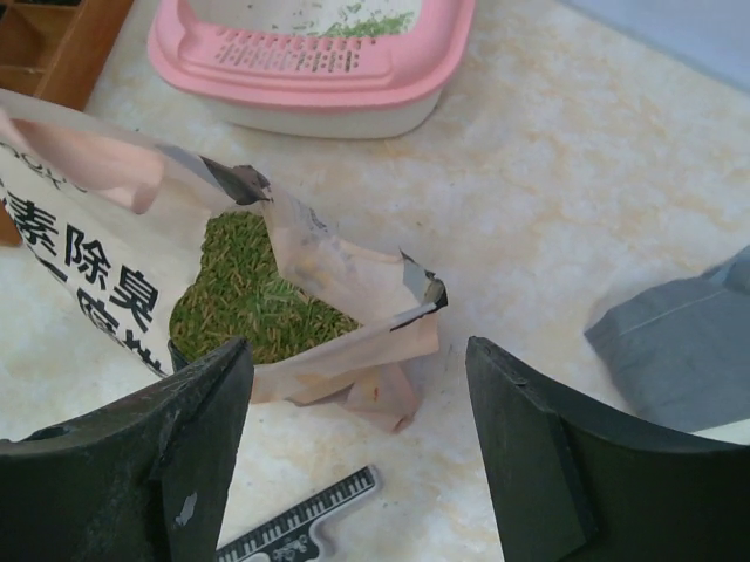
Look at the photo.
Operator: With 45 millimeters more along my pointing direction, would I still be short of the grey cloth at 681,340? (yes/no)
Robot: yes
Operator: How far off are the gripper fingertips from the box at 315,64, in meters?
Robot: ~0.292 meters
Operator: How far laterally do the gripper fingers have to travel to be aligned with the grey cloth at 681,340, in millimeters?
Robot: 206 millimeters to the right
